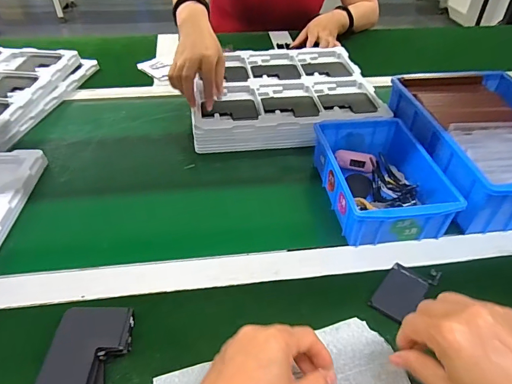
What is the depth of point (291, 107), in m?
0.676
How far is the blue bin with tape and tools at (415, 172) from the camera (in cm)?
51.9
